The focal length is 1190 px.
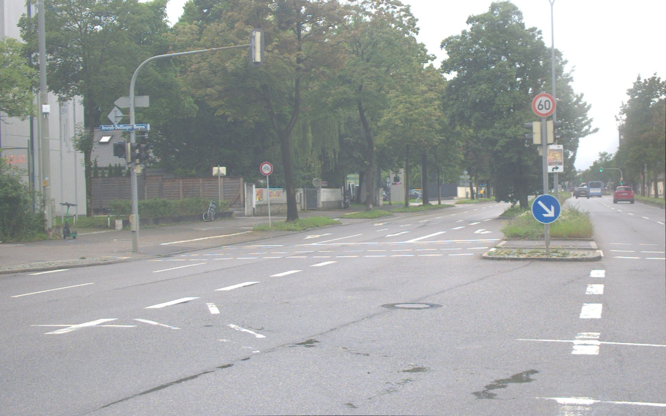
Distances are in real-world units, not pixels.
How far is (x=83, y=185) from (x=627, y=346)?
57031 mm

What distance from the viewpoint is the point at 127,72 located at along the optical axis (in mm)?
53268

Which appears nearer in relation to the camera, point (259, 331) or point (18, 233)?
point (259, 331)

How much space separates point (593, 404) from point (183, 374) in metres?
3.42

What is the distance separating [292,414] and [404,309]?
685 centimetres

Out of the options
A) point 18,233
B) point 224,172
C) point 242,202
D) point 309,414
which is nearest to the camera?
point 309,414

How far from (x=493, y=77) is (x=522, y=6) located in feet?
15.8

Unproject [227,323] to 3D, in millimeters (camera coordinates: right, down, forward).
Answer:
(-1226, 1406, 14034)

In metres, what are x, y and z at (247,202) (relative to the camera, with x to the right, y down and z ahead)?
(-4.92, -0.09, 69.95)

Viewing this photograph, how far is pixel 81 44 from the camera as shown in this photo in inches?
1976

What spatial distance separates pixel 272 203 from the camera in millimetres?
71657

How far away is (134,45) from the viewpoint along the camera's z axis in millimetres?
51345

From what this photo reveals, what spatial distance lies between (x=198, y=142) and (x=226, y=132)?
179 cm

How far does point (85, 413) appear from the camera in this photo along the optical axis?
8.31 metres

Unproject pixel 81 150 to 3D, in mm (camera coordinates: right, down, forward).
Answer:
(-11743, -2467, 55913)

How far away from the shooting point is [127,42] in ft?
189

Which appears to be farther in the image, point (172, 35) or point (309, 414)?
point (172, 35)

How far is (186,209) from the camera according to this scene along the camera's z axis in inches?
2257

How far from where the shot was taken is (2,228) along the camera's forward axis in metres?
40.8

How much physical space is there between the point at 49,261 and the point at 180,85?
3107 centimetres

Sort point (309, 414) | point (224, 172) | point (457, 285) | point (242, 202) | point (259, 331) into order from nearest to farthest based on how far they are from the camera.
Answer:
point (309, 414)
point (259, 331)
point (457, 285)
point (224, 172)
point (242, 202)

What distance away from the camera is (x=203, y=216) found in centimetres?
5851

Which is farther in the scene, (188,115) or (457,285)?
(188,115)
